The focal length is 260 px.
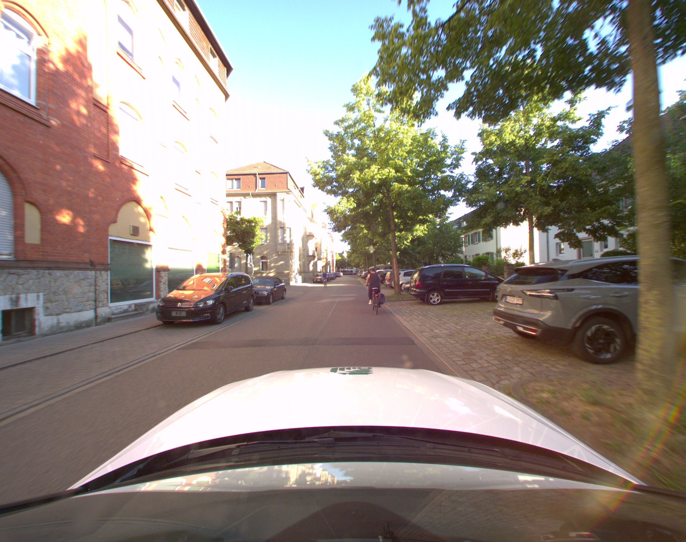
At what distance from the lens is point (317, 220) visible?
54.9 m

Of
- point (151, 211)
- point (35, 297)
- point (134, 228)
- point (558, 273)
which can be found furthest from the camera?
point (151, 211)

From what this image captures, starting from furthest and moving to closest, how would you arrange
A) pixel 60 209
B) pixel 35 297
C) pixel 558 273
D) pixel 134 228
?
pixel 134 228
pixel 60 209
pixel 35 297
pixel 558 273

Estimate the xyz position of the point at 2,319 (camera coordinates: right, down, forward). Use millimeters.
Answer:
(-7551, 1081, 5611)

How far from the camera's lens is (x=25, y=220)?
6.14 meters

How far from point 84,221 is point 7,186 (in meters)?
1.62

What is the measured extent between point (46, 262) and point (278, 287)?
905cm

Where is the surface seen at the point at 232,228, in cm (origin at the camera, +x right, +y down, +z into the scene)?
(-917, -320, 2039)

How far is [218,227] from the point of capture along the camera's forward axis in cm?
1549

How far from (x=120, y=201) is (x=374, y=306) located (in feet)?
31.8

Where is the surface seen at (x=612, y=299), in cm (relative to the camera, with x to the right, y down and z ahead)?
(403, 45, 391)

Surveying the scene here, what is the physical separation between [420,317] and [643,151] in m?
6.69

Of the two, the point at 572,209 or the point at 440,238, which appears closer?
the point at 572,209

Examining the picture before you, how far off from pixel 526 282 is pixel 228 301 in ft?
28.0

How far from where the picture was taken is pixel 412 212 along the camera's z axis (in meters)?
14.2

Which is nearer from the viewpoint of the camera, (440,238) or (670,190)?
(670,190)

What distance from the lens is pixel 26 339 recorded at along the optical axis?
600 cm

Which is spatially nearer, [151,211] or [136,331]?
[136,331]

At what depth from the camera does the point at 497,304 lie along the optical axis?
212 inches

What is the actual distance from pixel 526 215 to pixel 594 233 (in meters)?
2.67

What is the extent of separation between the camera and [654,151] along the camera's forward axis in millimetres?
2230

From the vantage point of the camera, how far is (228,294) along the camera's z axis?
8.80 meters

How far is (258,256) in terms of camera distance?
33.2 metres
